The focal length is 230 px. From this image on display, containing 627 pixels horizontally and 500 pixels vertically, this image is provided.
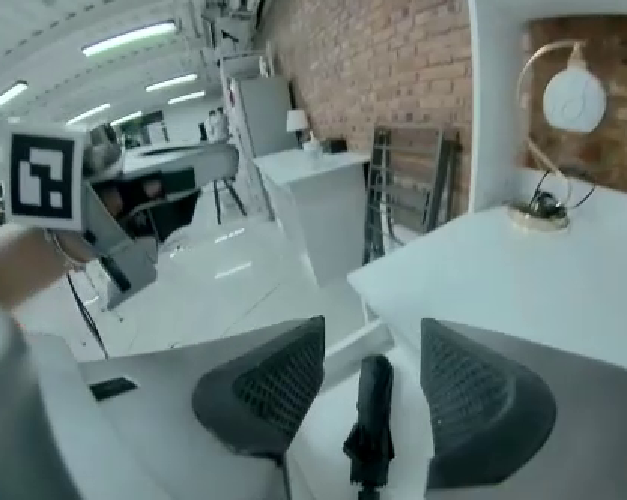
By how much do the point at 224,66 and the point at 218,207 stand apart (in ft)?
5.250

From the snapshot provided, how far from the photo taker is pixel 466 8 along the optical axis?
1.181 ft

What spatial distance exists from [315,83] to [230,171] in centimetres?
180.5

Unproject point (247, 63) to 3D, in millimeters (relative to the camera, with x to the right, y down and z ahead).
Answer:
(-879, -2037, 2119)

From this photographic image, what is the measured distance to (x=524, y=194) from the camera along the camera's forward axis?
42.0 cm

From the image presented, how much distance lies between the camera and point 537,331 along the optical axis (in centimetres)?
20.8

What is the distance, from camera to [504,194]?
0.463 metres

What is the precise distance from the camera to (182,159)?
0.171 meters

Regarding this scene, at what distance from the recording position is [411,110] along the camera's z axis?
812mm

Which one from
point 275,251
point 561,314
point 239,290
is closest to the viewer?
point 561,314

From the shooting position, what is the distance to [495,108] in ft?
1.108

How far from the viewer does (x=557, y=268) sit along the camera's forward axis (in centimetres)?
25.2

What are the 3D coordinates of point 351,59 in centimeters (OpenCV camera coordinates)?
(15.4, -107.9, 101.5)

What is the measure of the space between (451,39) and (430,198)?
59.9 cm

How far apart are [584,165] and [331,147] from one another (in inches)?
53.85

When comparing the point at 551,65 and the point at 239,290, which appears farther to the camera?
the point at 239,290

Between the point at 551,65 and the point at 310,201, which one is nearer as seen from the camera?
the point at 551,65

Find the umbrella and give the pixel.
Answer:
[372,424]
